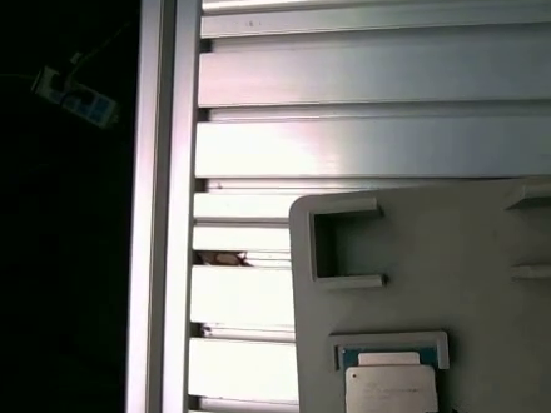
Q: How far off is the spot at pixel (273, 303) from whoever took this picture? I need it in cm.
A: about 26.2 cm
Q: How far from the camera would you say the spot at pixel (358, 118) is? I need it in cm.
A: about 26.3 cm
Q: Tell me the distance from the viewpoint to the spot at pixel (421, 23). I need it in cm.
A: about 26.1 cm
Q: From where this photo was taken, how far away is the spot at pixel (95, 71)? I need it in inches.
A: about 48.6 in
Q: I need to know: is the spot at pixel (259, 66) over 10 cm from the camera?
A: yep
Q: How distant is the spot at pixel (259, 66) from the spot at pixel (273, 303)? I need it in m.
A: about 0.129 m
